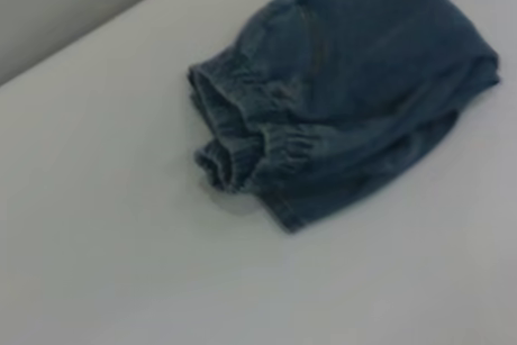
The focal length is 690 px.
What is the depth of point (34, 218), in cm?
64.7
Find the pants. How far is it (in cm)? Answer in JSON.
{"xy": [338, 93], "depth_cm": 58.3}
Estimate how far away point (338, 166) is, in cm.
57.1
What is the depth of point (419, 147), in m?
0.588
